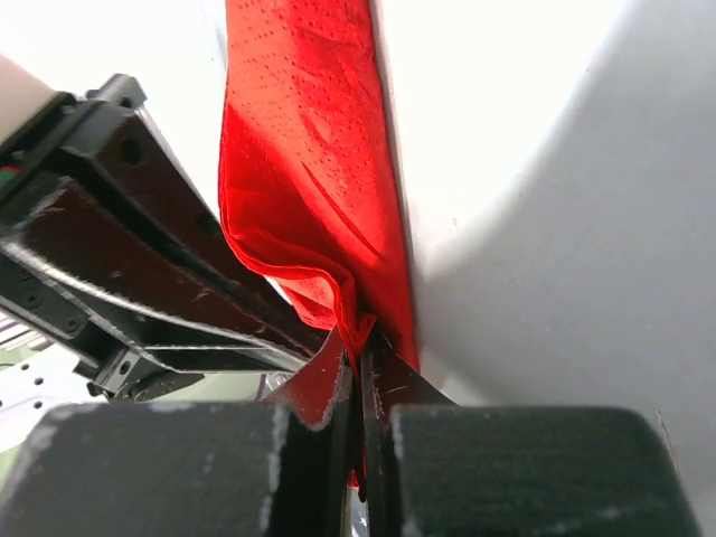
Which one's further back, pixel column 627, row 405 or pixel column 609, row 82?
pixel column 627, row 405
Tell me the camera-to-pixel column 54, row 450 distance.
1.3 in
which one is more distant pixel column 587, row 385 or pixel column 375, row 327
pixel column 375, row 327
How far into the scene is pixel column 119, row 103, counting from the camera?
5.8 in
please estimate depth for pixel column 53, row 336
6.1 in
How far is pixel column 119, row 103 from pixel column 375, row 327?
4.5 in
